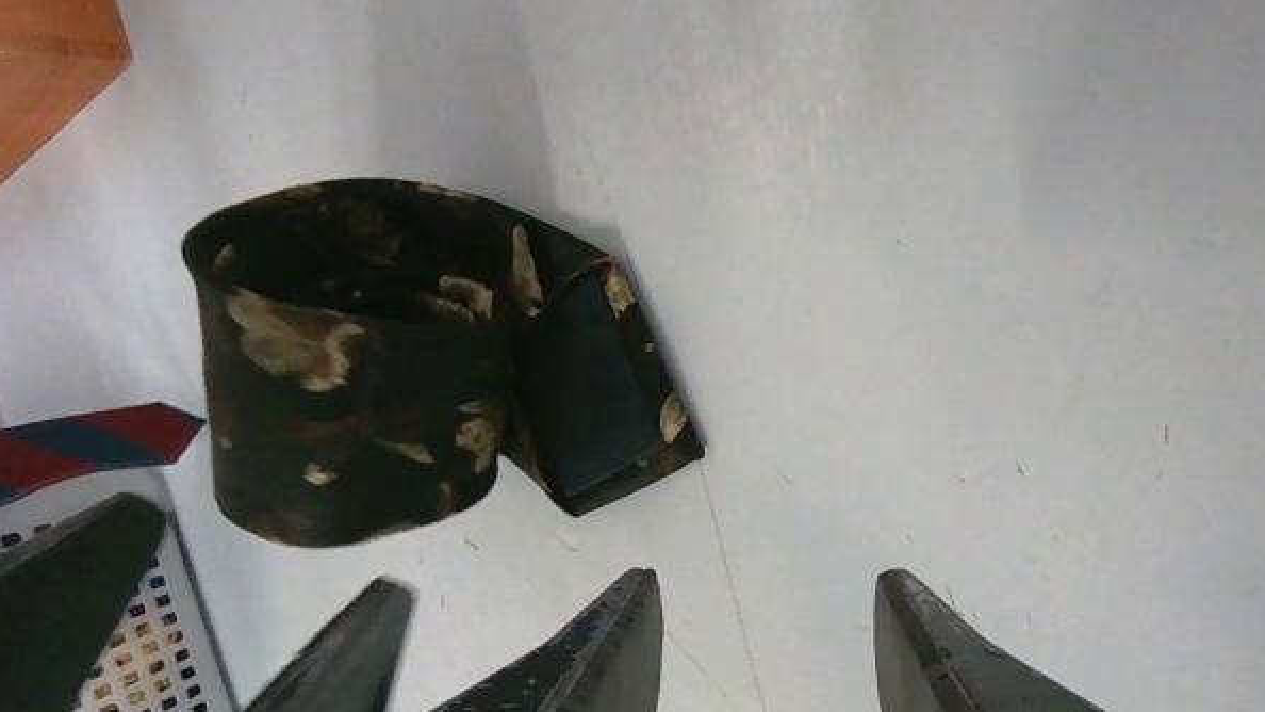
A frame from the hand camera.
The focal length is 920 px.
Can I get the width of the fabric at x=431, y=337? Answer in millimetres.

About 110 millimetres

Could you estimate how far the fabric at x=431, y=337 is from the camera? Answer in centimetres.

About 23.0 centimetres

